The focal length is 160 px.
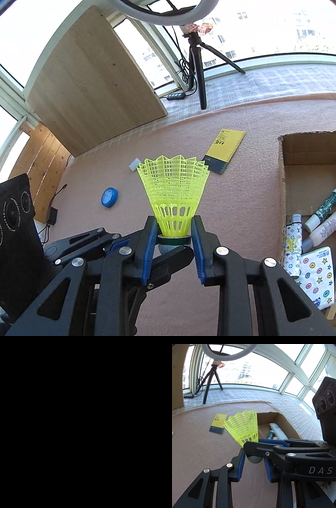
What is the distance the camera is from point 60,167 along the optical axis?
0.71 meters

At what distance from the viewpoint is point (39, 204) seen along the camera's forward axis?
0.57 metres

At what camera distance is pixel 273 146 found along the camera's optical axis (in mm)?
223

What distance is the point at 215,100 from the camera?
37.0 cm

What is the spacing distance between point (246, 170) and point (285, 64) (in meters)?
0.41

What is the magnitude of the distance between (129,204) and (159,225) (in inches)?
8.97

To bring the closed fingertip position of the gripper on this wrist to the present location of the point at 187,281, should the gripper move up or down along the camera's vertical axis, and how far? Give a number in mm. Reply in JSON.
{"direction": "down", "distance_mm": 115}

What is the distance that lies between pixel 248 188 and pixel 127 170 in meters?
0.29

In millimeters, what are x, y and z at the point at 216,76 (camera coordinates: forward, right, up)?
(426, 148, 292)

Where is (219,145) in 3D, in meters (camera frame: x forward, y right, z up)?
(0.283, 0.095, 0.043)

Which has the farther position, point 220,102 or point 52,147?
point 52,147

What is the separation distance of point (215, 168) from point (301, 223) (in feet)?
0.54

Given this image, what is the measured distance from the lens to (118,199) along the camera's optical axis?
358mm

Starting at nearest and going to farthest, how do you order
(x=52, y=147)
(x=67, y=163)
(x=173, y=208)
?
1. (x=173, y=208)
2. (x=52, y=147)
3. (x=67, y=163)

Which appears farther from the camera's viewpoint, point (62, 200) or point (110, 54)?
point (62, 200)

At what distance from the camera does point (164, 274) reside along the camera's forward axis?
0.272 ft

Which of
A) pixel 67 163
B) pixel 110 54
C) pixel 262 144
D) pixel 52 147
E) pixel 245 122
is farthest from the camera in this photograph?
pixel 67 163

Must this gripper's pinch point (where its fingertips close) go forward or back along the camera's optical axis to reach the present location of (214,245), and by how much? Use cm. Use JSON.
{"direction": "back", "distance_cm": 4.5}

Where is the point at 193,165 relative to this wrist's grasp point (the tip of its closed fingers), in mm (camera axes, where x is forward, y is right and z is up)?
(2, 16, 48)

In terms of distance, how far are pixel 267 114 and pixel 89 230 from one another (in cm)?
49.8

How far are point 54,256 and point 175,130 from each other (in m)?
0.35

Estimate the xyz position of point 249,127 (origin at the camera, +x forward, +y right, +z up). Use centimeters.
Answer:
(26.9, 15.5, 7.9)

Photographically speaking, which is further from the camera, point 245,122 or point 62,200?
point 62,200

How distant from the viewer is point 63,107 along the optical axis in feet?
1.60

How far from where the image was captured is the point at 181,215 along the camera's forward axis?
0.12 metres

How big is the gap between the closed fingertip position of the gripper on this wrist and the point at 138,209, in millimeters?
198

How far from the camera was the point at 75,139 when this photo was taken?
60.8cm
